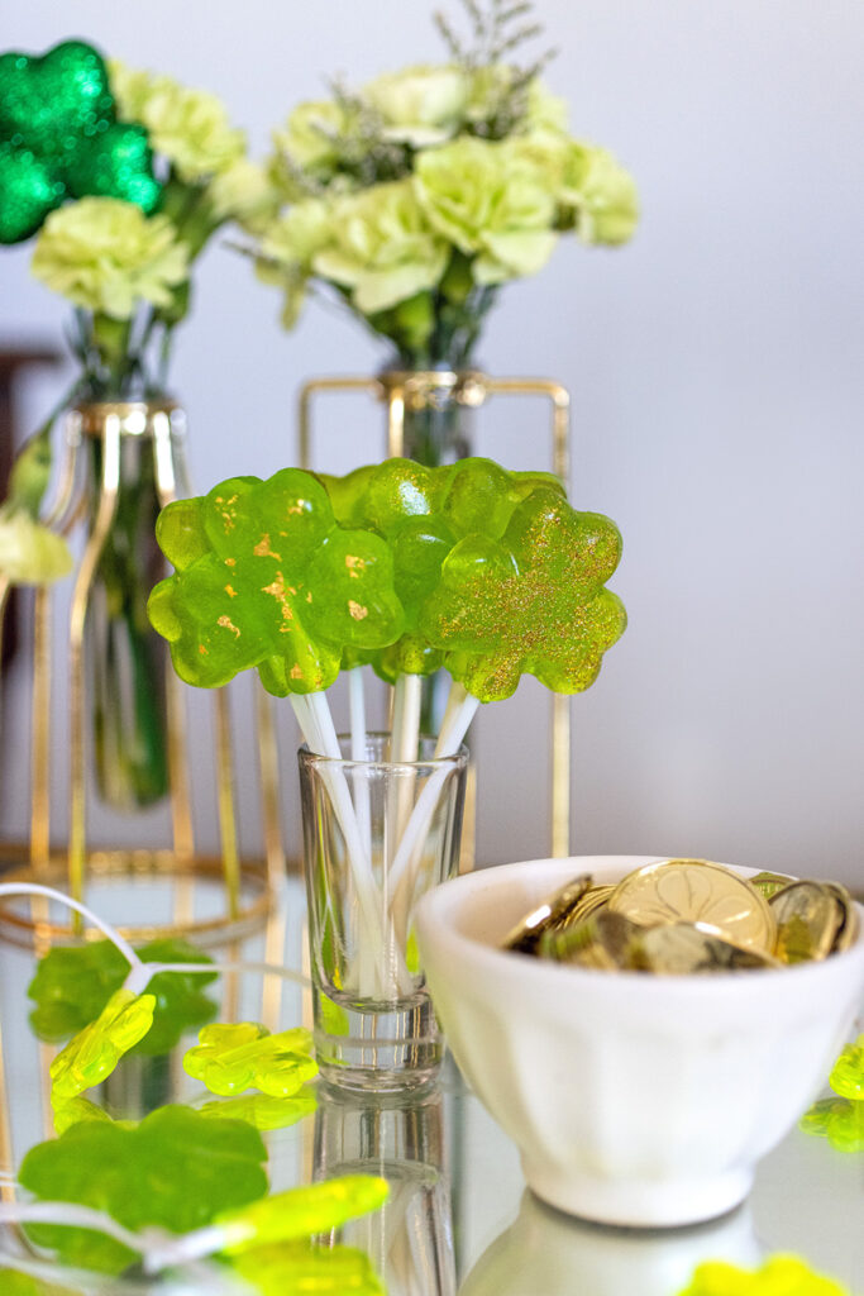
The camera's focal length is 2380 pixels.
camera depth of the clear glass vase at (127,595)	77.1 centimetres
straight-line distance the green shamrock string light at (143,1180) to the gold foil chocolate coin at (697,901)	13.3 centimetres
the green shamrock string light at (143,1180) distance from lens	49.8 centimetres
the lollipop bouquet at (397,623) z distance from camera	53.4 centimetres
